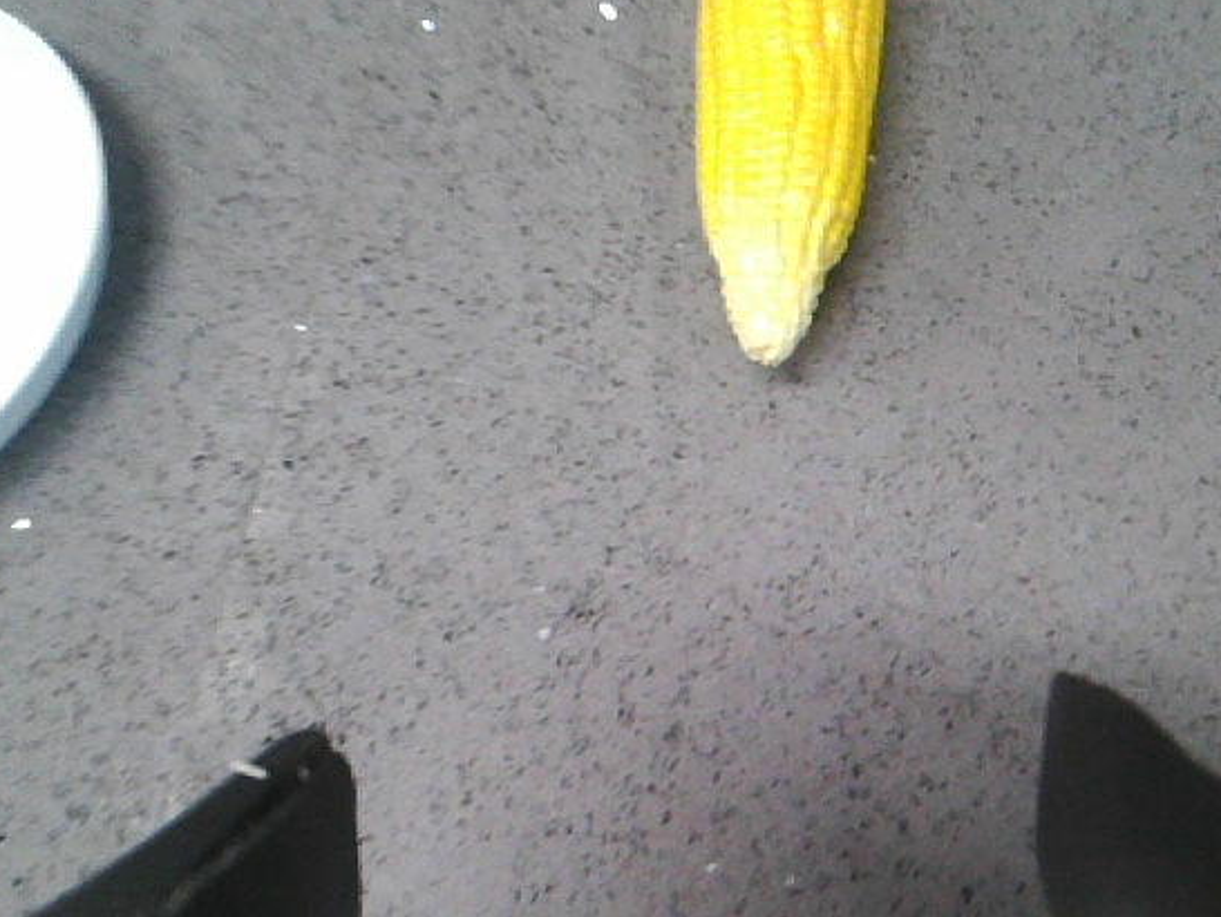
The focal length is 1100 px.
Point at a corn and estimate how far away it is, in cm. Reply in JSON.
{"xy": [788, 57], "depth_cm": 26.6}
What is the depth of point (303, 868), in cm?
10.0
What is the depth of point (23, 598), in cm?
26.1
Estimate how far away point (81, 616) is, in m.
0.26
